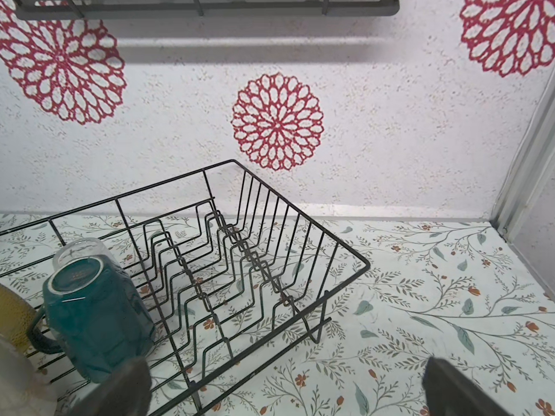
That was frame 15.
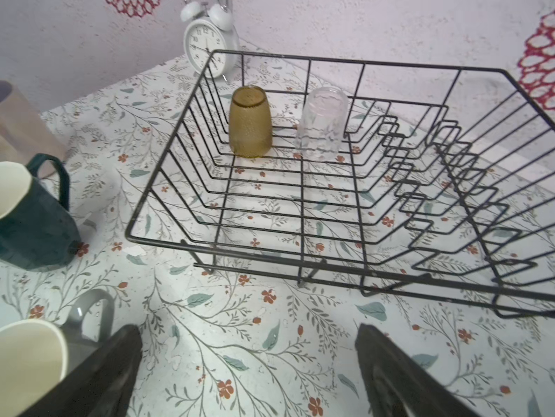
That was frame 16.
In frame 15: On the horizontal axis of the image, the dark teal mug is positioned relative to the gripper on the left.
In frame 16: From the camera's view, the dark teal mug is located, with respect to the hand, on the left.
